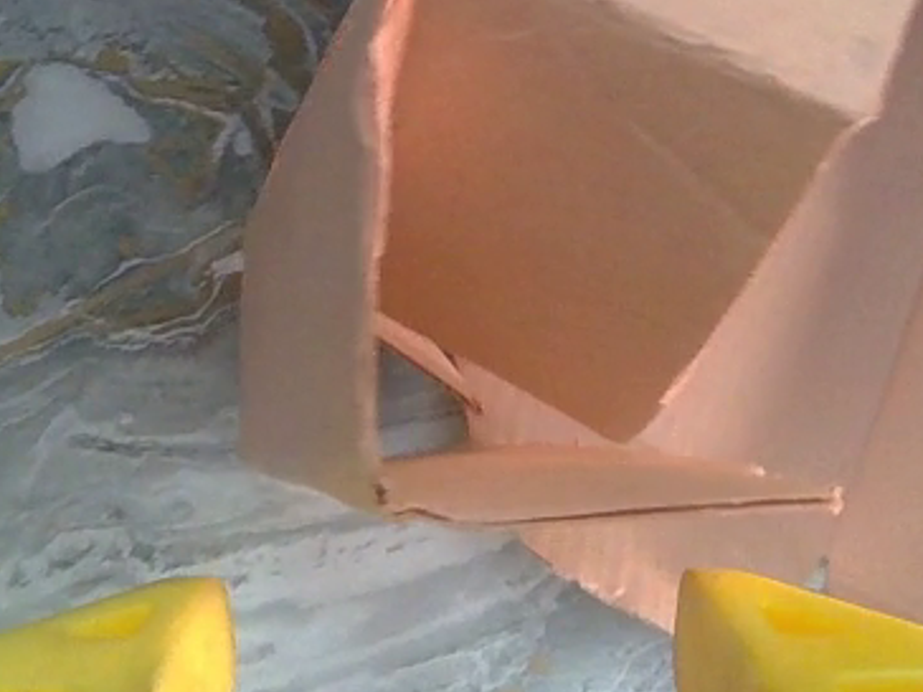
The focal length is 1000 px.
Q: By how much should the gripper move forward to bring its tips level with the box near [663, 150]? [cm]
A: 1.5
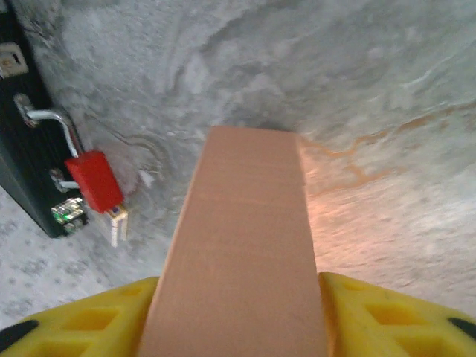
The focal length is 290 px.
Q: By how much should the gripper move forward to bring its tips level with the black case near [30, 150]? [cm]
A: 23.2
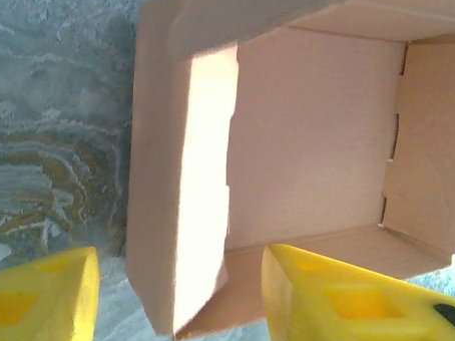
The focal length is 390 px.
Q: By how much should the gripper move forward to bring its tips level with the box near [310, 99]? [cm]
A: 9.6
